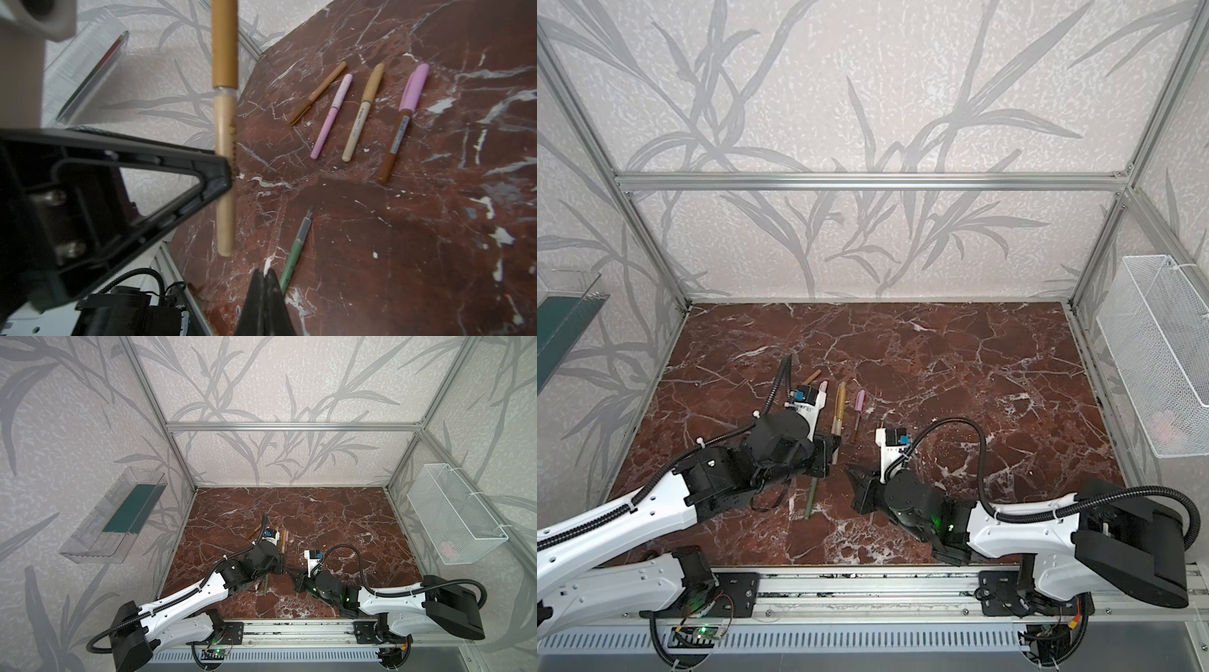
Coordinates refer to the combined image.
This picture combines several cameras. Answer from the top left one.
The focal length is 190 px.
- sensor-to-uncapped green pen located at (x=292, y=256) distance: 9 in
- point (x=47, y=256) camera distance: 3 in
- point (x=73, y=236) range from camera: 3 in
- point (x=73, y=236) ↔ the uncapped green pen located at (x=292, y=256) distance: 8 in
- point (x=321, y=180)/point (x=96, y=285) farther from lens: point (x=321, y=180)
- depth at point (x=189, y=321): 12 in
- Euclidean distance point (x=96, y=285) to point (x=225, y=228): 2 in
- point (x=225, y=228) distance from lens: 4 in
